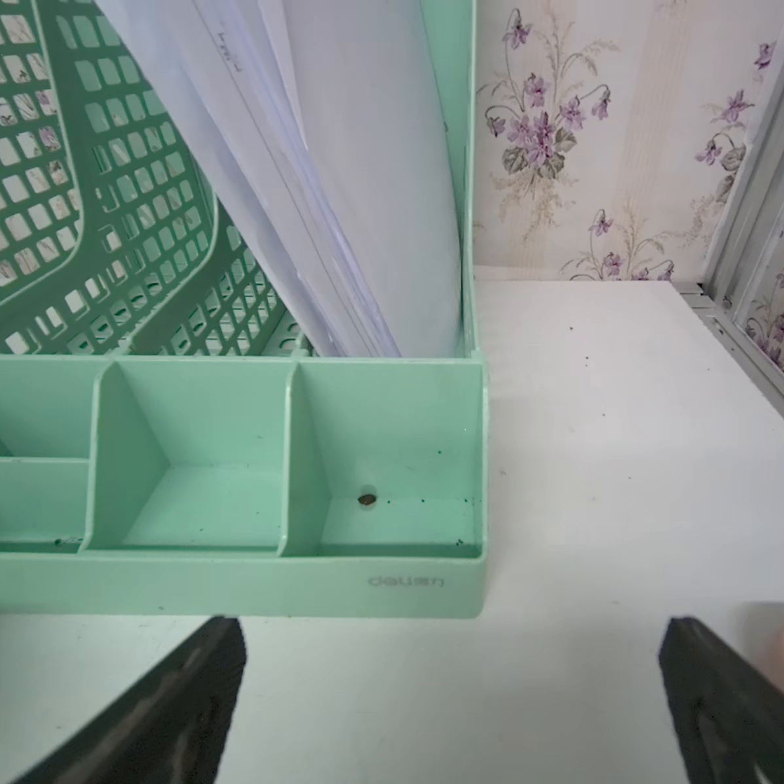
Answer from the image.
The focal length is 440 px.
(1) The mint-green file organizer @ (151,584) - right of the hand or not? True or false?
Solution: false
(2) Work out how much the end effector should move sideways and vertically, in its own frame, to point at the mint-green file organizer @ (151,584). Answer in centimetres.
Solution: left: 12.0 cm, then down: 5.9 cm
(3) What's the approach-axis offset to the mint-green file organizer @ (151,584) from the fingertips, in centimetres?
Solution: 6.5 cm
